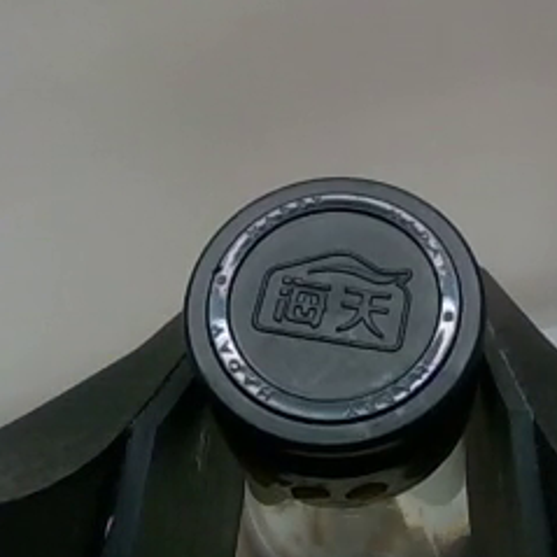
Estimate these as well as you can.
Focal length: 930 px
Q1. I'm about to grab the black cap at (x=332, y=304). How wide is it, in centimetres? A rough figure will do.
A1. approx. 3 cm

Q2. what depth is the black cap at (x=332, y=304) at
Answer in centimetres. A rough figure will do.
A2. approx. 11 cm

